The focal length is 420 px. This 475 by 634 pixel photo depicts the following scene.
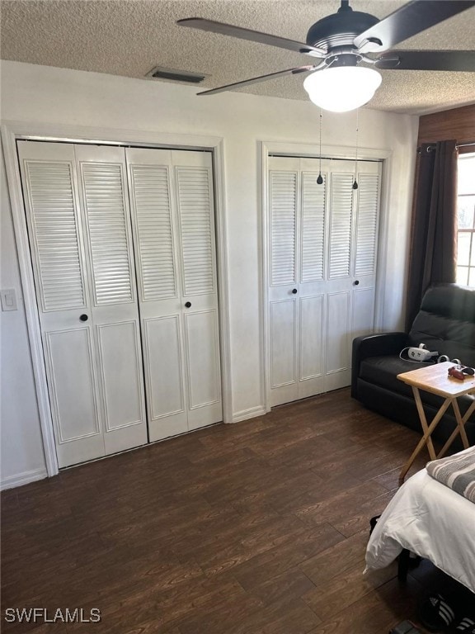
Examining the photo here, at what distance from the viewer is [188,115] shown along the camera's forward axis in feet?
9.62

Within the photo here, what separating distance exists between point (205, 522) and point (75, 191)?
2.16 metres

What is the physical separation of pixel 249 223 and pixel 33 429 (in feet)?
6.96

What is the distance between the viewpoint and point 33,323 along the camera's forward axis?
2650mm

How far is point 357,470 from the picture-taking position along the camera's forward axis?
2.82m

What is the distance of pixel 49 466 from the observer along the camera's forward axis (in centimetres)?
284

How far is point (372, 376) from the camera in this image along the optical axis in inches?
141

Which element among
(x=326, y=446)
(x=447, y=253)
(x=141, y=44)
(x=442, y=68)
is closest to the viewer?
(x=442, y=68)

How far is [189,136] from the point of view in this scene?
2.95 m

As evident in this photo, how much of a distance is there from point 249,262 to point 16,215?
1663 mm

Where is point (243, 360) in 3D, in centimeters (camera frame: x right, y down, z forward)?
(5, 36, 350)

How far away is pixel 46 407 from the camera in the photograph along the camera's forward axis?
2.77 meters

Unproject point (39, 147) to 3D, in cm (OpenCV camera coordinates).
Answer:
(-120, -103, 257)

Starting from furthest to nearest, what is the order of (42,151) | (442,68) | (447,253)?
1. (447,253)
2. (42,151)
3. (442,68)

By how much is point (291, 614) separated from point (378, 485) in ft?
3.55

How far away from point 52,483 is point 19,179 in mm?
1939

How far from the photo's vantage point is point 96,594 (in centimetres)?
194

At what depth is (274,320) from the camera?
12.0 feet

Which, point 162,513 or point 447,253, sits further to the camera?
point 447,253

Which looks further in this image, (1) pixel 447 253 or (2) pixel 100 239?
(1) pixel 447 253

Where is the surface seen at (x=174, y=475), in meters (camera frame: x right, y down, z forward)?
(-0.42, 1.06, 2.83)

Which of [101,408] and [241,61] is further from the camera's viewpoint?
[101,408]

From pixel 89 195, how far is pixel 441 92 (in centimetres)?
268
